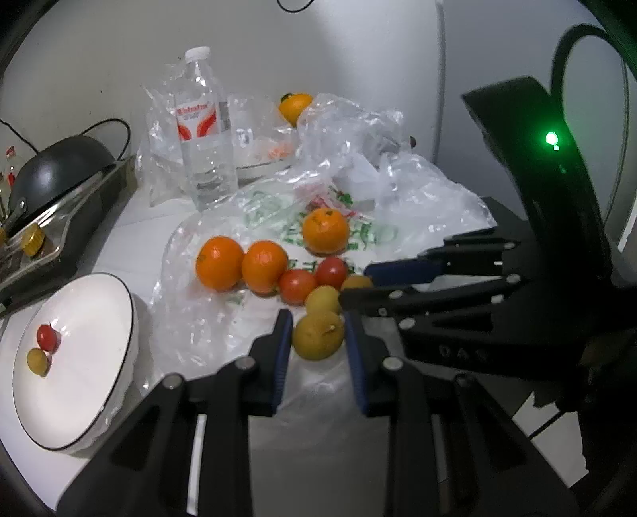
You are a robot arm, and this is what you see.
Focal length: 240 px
> What would you say the width of the cherry tomato near 297,284 is?
A) 1.4 centimetres
B) 2.6 centimetres
B
> Tell me which of the yellow-brown round fruit near 319,333 and the small yellow fruit near 354,280 is more distant from the lens.
A) the small yellow fruit
B) the yellow-brown round fruit
A
> I need the actual distance from the yellow-brown round fruit near 319,333 to the cherry tomato near 297,284, not the on-screen one.
A) 13.7 centimetres
B) 6.8 centimetres
B
